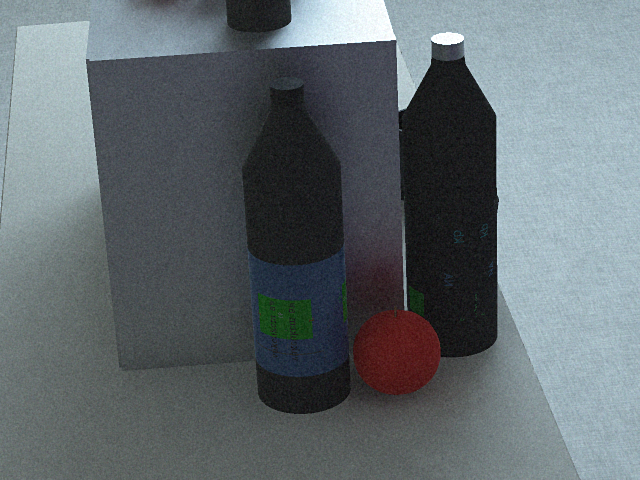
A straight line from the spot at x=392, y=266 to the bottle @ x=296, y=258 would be 0.5 feet long.
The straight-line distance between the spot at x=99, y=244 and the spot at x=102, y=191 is 1.1 feet.
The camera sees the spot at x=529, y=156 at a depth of 14.3 feet.
